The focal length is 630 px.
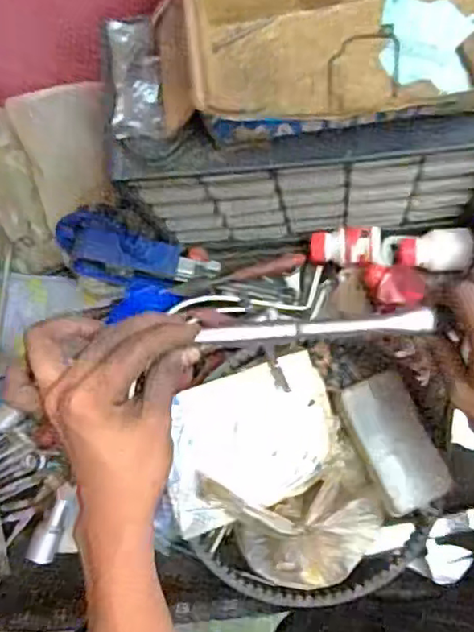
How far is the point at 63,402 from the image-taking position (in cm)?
37.7

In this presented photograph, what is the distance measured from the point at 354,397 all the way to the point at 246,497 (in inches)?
5.35

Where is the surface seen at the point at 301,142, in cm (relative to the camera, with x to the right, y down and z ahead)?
(4.7, -12.0, 47.1)

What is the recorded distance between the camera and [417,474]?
0.559m

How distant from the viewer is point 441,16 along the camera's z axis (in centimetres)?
45.9

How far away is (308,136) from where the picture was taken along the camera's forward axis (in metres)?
0.463

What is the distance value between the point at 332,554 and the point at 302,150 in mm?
334

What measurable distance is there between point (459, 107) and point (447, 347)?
0.556 feet

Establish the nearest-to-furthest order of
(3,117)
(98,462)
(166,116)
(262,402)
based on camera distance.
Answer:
1. (98,462)
2. (166,116)
3. (262,402)
4. (3,117)

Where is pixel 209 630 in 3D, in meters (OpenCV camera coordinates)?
(-0.061, 0.694, 1.303)

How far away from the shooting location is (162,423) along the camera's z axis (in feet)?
1.328

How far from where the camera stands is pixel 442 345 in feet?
1.590

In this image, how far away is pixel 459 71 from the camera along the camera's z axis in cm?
44.9

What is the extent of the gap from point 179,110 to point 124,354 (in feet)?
0.591

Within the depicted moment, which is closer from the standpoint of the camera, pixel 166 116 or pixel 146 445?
pixel 146 445

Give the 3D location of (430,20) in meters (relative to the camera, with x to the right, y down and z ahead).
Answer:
(0.133, -0.198, 0.461)

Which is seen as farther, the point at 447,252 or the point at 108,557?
the point at 447,252

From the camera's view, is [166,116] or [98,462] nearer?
[98,462]

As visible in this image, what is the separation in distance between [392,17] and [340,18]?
3.5cm

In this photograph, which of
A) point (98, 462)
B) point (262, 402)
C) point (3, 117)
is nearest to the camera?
point (98, 462)

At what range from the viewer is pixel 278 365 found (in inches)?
22.06

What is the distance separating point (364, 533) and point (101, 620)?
0.272 meters

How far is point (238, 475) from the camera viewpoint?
0.563 metres
